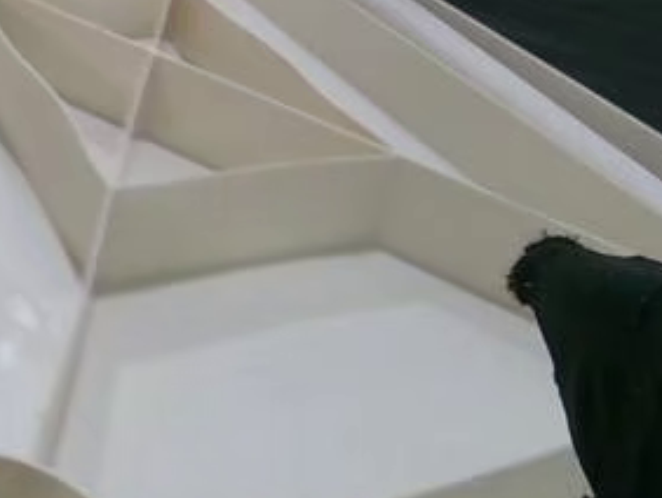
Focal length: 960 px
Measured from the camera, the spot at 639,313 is 0.09 m away.
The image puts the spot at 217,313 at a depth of 0.26 m.
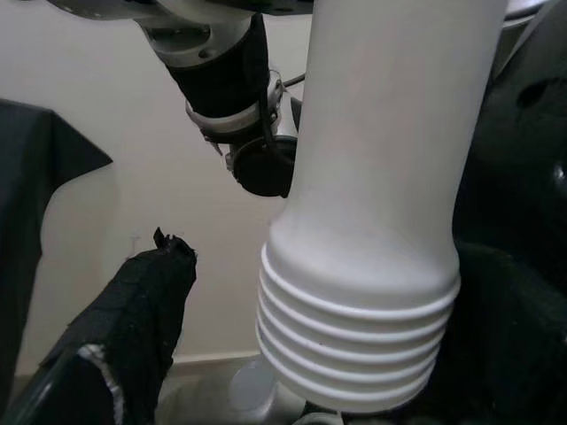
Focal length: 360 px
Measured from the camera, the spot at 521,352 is 0.07 m away.
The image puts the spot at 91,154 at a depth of 0.56 m.
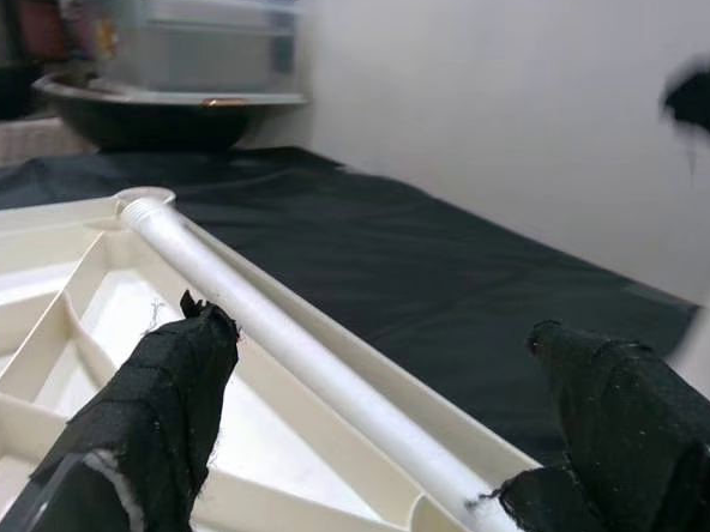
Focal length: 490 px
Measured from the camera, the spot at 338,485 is 0.23 m away.
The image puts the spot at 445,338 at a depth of 0.37 m.
